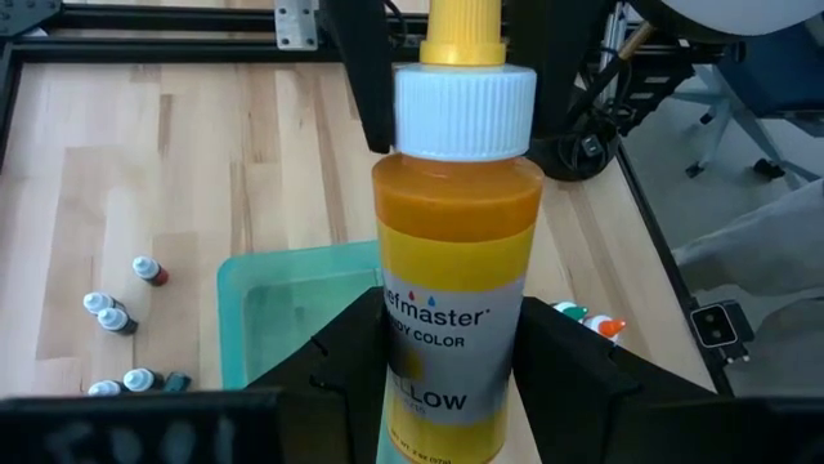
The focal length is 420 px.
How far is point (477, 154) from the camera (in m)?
0.070
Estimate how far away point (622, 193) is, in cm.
56.1
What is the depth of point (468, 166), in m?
0.073
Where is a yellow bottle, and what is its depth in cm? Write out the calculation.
Location: (456, 187)
Endpoints: (379, 232), (532, 232)
Size in pixels = 532 − 379 = 153 px
True size ≈ 2.9 cm
Distance from the camera = focal length × true size ÷ size in pixels = 420 × 2.9 ÷ 153 = 8.0 cm
